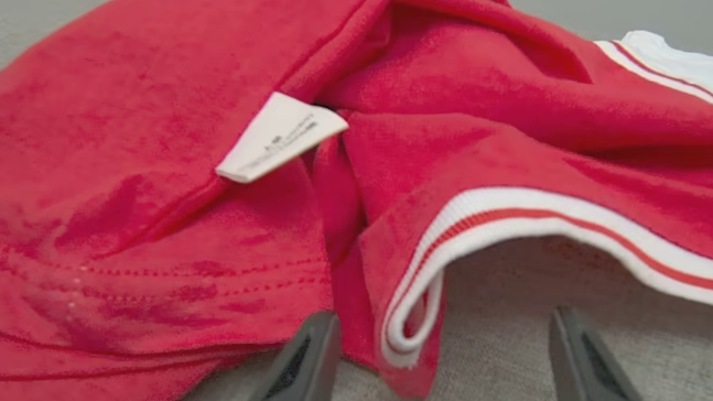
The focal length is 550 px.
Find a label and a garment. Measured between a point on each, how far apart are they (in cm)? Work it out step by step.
Label: at (291, 125), depth ≈ 12.8 cm
Garment: at (86, 273), depth ≈ 11.7 cm
Offset across the image ≈ 5.4 cm
Depth offset = 12.8 - 11.7 = 1.1 cm
Straight-line distance = sqrt(offset across the image^2 + depth offset^2) = sqrt(5.4^2 + 1.1^2) = 5.5 cm
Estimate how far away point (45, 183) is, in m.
0.129
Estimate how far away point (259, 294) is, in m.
0.123
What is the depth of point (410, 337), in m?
0.107
